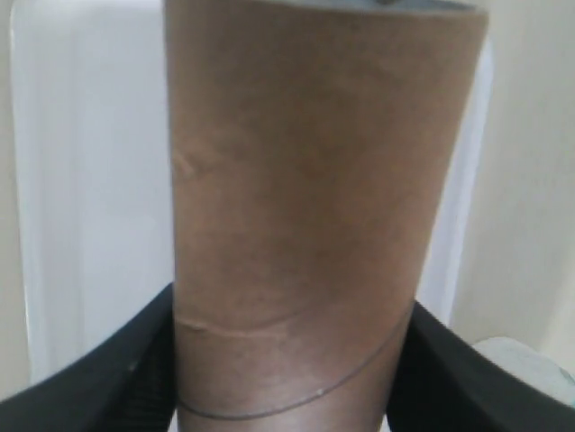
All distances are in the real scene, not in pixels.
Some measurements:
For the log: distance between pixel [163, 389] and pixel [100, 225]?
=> About 0.094 m.
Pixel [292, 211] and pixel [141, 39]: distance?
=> About 0.125 m.
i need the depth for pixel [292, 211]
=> About 0.061 m.
